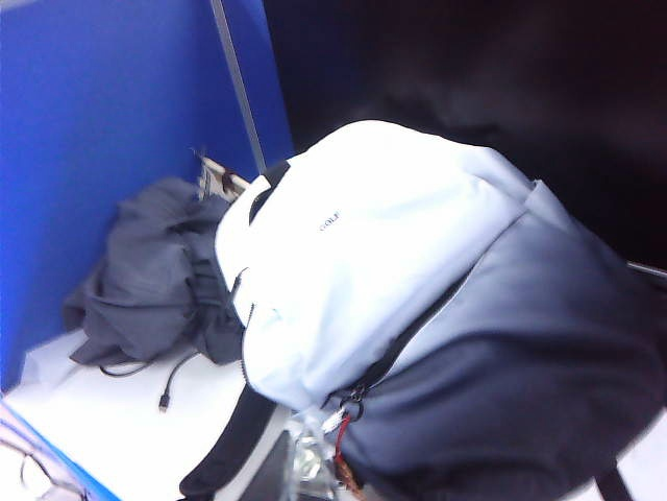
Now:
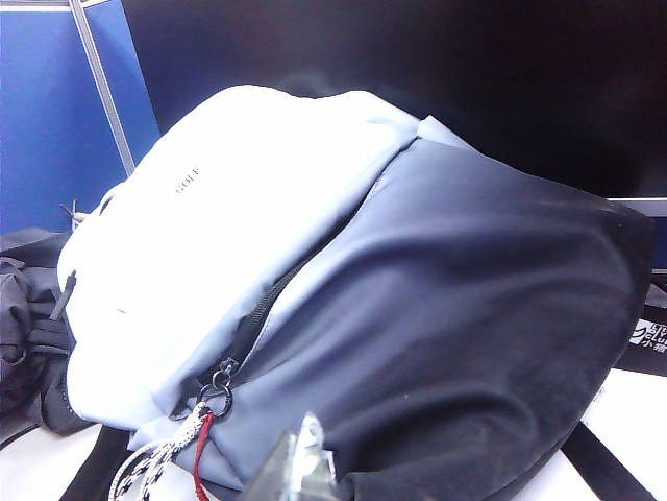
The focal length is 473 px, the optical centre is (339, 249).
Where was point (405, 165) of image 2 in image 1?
[511, 247]
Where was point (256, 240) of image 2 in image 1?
[385, 296]
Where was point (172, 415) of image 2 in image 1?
[322, 407]
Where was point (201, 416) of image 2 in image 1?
[343, 416]
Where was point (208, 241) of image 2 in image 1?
[347, 285]
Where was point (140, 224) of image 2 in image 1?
[289, 247]
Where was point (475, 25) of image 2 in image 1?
[600, 115]
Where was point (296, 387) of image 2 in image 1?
[407, 411]
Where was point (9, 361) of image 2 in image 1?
[186, 316]
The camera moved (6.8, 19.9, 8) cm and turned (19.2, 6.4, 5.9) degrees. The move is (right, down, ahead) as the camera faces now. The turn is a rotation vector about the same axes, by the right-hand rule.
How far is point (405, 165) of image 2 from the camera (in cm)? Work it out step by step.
Match in image 1: (511, 247)
Lens distortion: small
With the camera's turn undone = (511, 247) rotated by (-19.2, -6.4, -5.9) degrees = (467, 393)
Parallax in y = 393 - 165 = 228 px
Pixels from centre = 393 - 249 = 144 px
Depth = (focal length · move down - pixels from centre · move ahead) / parallax = (473 · 19.9 - 144 · 8) / 228 = (9412.7 - 1152) / 228 = 8260.7 / 228 = 36.2 cm
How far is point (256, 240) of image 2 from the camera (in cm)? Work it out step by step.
Match in image 1: (385, 296)
Lens distortion: small
With the camera's turn undone = (385, 296) rotated by (-19.2, -6.4, -5.9) degrees = (347, 465)
Parallax in y = 465 - 240 = 225 px
Pixels from centre = 465 - 249 = 216 px
Depth = (focal length · move down - pixels from centre · move ahead) / parallax = (473 · 19.9 - 216 · 8) / 225 = (9412.7 - 1728) / 225 = 7684.7 / 225 = 34.2 cm
